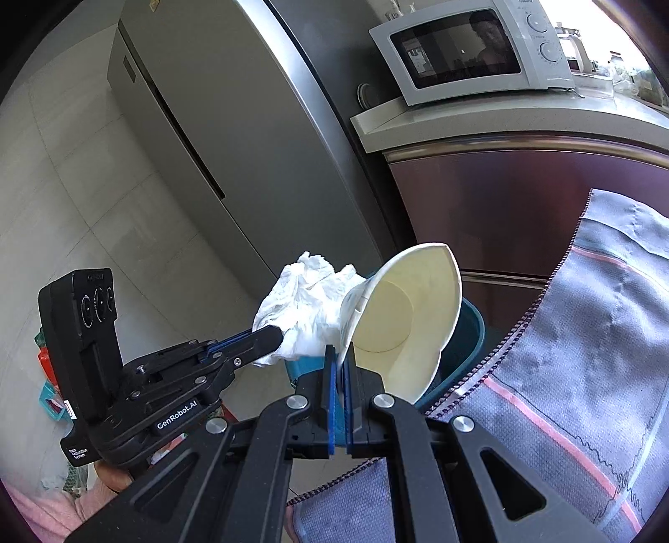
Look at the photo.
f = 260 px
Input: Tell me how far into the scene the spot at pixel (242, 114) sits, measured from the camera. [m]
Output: 0.441m
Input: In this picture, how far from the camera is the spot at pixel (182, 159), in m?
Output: 0.710m
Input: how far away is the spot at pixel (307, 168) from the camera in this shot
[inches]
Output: 19.1in
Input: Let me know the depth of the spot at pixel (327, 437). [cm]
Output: 6.9cm
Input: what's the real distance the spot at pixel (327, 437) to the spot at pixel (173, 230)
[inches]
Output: 50.9in
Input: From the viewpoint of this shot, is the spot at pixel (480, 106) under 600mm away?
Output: yep
